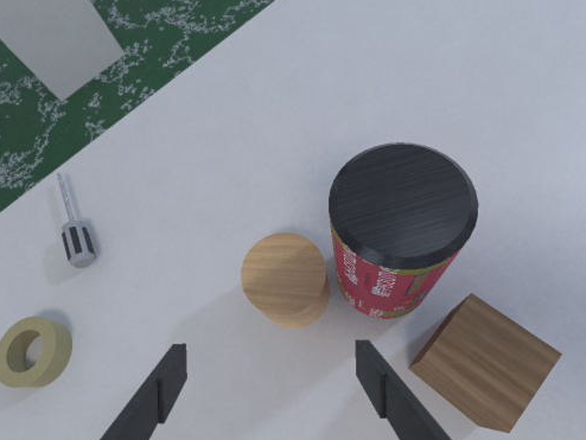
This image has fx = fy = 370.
Q1. Find the depth of the block. Measure in inches.
A1. About 7.8 inches from the camera.

Q2. Question for the scene: gripper goes 2 inches ahead in its facing direction — is the cylinder at pixel (286,280) still beyond it?
A2. yes

Q3. Test item: indicate whether the screwdriver is located left or right of the gripper.
A3. It's left for the screwdriver.

Q4. how far do I still have to push forward to be even with the roll of tape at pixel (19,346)
Measure in inches.
A4. Something like 6.6 inches.

Q5. left or right for the roll of tape
A5. Left, no doubt.

Q6. Sideways distance, fingertips to the can at pixel (397,225)? Measure in inches.
A6. That's 2.2 inches right.

